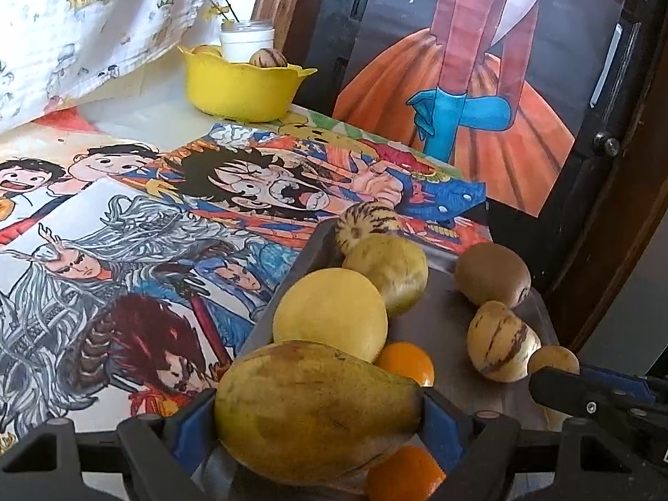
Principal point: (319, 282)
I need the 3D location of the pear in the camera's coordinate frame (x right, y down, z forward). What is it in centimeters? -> (-0.1, 3.4, 11.7)
